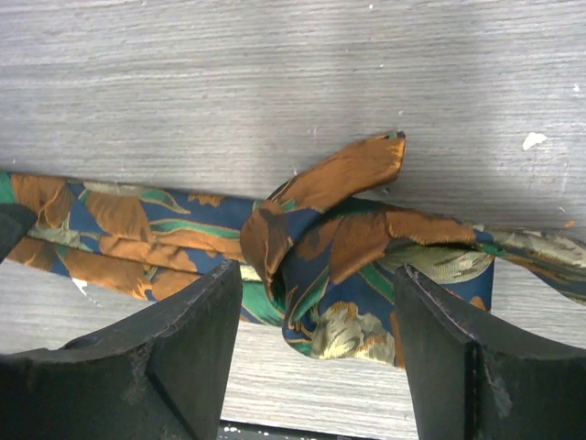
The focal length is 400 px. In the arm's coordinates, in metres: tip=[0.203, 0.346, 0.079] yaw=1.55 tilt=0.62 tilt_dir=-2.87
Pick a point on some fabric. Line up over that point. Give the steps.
Fabric: at (320, 243)
Going straight down, the gripper lands at: (321, 264)
Error right in the picture: about -0.002 m
Error up in the picture: about 0.006 m
Picture right, in the arm's axes = (cos(yaw), sin(yaw)) = (cos(1.55), sin(1.55)) = (0.021, 1.000)
Picture up, in the arm's axes = (-sin(yaw), cos(yaw)) = (-1.000, 0.021)
Move = error right * picture right + error up * picture up = -0.002 * (0.021, 1.000) + 0.006 * (-1.000, 0.021) = (-0.006, -0.002) m
Goal = tip + move = (0.203, 0.346) + (-0.006, -0.002) = (0.197, 0.344) m
Distance to move = sqrt((-0.006)^2 + (-0.002)^2) = 0.006 m
Already lined up (within 0.02 m)? 0.006 < 0.02, so yes
